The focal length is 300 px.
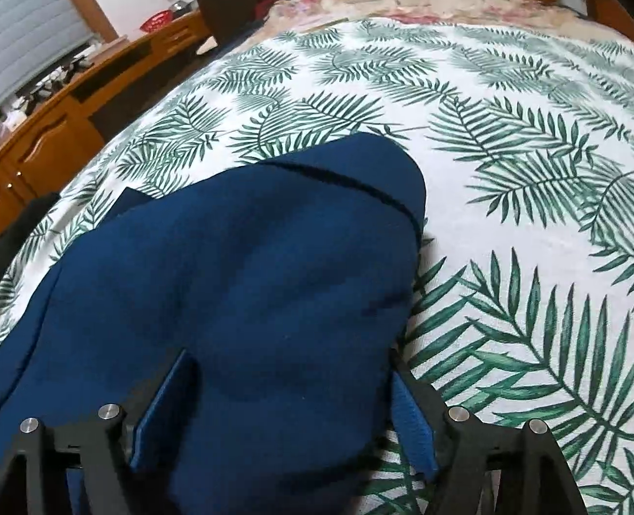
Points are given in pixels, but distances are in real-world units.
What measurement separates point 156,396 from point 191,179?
243mm

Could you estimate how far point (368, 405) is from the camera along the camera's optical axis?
0.094 m

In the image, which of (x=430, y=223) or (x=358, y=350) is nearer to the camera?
(x=358, y=350)

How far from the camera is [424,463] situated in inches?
2.51

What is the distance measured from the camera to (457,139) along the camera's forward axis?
0.660ft

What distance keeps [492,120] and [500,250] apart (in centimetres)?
14.3

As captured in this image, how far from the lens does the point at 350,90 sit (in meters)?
0.304

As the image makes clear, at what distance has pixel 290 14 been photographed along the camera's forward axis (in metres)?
0.972

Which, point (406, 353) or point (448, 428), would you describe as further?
point (406, 353)

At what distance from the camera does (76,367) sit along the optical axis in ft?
0.333

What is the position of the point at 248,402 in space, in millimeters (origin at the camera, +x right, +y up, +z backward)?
(-23, -49, -92)

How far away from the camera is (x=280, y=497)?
7.3 centimetres

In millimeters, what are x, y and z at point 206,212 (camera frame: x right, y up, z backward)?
(-44, 19, -115)

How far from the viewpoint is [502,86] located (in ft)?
0.790

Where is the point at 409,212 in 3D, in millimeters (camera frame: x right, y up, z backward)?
(38, 18, -119)

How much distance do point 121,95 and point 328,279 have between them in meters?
1.421

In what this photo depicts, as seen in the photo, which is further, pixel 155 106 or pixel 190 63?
pixel 190 63

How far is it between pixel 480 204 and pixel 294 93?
281 millimetres

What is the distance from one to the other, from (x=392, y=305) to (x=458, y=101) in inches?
9.34

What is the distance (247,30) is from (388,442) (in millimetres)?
1350

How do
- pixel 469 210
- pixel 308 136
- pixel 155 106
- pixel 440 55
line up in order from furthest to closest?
pixel 155 106 → pixel 440 55 → pixel 308 136 → pixel 469 210

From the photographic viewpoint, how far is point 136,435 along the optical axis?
59mm

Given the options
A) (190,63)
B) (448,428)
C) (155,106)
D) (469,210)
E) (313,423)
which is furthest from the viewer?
(190,63)
